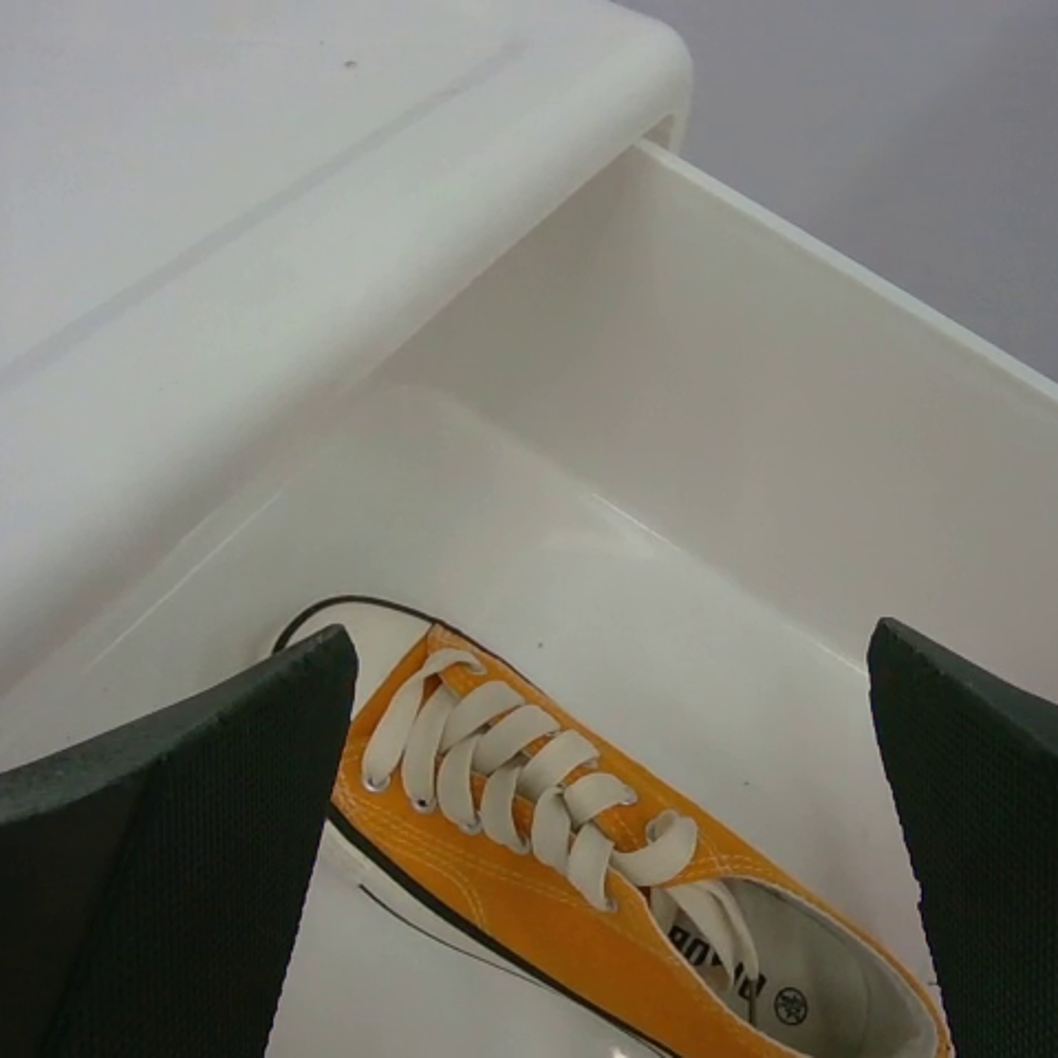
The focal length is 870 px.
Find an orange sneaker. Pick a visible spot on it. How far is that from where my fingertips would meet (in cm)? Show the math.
Where the fingertips would meet: at (604, 639), depth ≈ 14.9 cm
Orange sneaker: at (492, 821), depth ≈ 26.5 cm
Ahead = object depth - fingertip depth = 26.5 - 14.9 = 11.6 cm
Right of the fingertips ≈ -3.6 cm
Down from the fingertips ≈ 7.0 cm
Total distance = sqrt(ahead^2 + right^2 + down^2) = sqrt(11.6^2 + (-3.6)^2 + 7.0^2) = 14.0 cm
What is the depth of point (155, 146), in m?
0.207
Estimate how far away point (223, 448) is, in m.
0.164
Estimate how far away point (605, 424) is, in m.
0.376
